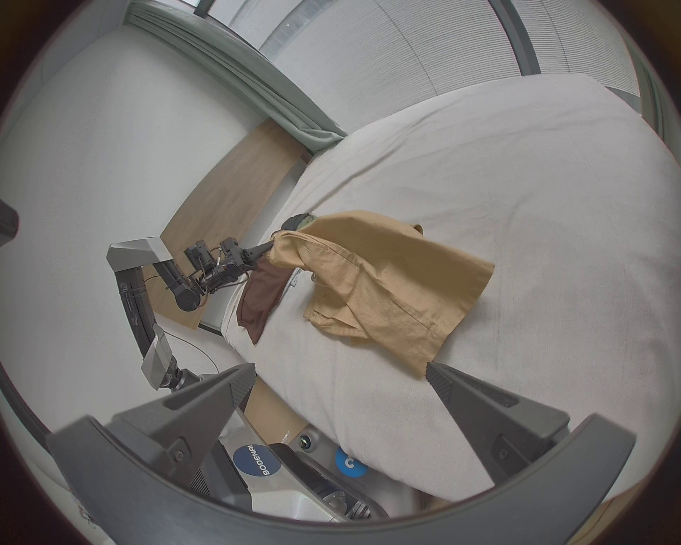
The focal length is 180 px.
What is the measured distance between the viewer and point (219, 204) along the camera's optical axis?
0.886 metres

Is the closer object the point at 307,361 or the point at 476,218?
the point at 476,218

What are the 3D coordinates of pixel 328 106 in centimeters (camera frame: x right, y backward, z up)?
(-8.2, -98.7, 114.1)

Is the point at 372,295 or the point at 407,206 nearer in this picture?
the point at 372,295

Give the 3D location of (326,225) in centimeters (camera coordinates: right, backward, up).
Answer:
(-2.8, -37.1, 9.8)

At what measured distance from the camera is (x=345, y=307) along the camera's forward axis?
0.361m

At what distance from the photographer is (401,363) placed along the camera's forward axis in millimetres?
265

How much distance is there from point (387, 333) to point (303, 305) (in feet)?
0.936

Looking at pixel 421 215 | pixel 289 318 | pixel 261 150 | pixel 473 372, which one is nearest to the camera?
pixel 473 372

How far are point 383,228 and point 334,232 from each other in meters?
0.117

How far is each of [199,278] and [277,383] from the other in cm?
32.8

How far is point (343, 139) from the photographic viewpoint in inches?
44.13

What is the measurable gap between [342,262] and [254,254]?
0.212 m

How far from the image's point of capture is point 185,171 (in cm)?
77.4

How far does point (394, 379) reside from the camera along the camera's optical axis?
0.258 m

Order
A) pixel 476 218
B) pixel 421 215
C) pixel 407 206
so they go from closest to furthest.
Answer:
pixel 476 218 < pixel 421 215 < pixel 407 206

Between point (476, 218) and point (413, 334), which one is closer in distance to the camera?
point (413, 334)

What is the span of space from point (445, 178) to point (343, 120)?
1106mm

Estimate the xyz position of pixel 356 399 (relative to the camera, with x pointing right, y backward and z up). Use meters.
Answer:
(0.028, -0.277, -0.217)

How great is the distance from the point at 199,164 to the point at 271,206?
54.9 centimetres

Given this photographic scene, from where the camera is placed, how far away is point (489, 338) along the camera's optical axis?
0.199 m

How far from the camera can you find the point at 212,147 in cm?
87.2

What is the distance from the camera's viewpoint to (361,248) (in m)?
0.335
